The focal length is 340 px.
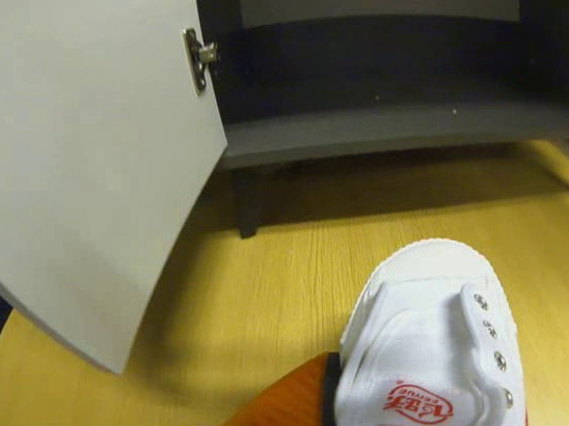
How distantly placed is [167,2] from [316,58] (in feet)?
1.156

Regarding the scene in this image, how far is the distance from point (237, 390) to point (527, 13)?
26.79 inches

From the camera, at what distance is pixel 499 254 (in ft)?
0.932

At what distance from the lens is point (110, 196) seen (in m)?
0.148

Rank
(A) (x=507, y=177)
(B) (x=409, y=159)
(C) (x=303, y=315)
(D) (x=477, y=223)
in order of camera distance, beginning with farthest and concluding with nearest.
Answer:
(B) (x=409, y=159) > (A) (x=507, y=177) > (D) (x=477, y=223) > (C) (x=303, y=315)

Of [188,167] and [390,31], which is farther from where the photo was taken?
[390,31]

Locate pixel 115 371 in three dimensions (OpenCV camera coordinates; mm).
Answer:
(-83, 84, 125)

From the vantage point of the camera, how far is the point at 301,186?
446 millimetres

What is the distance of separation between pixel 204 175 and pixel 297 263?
144 millimetres

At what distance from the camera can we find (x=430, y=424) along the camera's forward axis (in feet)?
0.245

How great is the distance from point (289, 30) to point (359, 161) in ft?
0.888

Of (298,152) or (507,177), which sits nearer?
(298,152)

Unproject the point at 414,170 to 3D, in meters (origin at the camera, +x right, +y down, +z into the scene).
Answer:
(0.179, -0.067, 0.429)

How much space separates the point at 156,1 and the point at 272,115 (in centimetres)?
21.5

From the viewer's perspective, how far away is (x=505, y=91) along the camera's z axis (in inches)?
13.25

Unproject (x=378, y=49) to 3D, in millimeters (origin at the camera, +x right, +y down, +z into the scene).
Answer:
(140, -298, 454)

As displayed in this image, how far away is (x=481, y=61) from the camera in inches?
16.74

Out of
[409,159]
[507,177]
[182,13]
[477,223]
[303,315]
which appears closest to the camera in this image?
[182,13]

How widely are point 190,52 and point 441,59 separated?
417 millimetres

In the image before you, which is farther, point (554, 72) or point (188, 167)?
point (554, 72)

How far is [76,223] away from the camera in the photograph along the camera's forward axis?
12.3cm

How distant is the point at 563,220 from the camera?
29.3 centimetres

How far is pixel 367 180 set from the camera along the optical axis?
1.405 feet
